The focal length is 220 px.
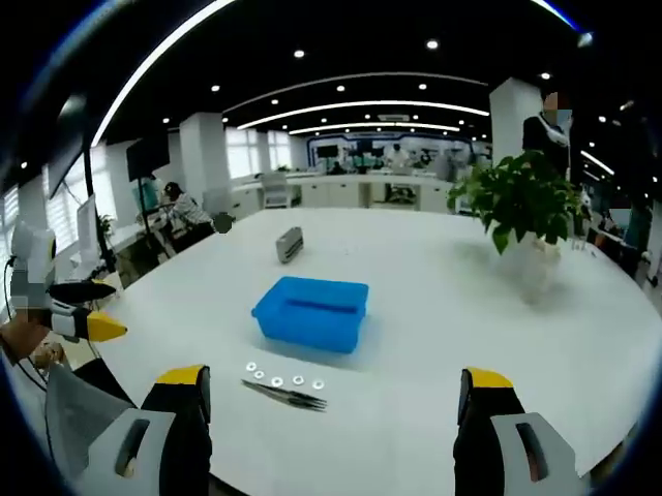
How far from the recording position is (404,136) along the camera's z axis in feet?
16.21

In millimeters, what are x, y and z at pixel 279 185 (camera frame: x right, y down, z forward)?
(-782, -1150, 2962)

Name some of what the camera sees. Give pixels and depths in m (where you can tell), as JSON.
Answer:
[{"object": "blue container", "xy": [311, 313], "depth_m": 0.394}, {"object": "potted plant", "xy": [522, 207]}, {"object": "tweezers", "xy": [284, 393], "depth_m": 0.248}]

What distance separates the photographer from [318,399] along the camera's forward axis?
0.24 metres

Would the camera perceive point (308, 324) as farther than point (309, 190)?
No

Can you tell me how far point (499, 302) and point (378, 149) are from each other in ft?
19.38

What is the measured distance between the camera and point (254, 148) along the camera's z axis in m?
5.28

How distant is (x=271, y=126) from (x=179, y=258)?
633.1cm

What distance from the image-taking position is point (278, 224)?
0.95 meters

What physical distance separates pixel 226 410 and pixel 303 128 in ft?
22.39

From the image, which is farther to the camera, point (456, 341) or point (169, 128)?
point (169, 128)

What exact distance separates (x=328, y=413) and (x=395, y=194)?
5.42 metres

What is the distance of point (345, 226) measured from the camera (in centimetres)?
85.2

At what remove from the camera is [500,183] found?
379 mm

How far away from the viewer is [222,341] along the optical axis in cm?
33.2

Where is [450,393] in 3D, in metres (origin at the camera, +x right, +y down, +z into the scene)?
(0.153, 0.169, 0.221)

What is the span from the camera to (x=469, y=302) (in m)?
0.38

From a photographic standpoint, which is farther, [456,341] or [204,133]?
[204,133]
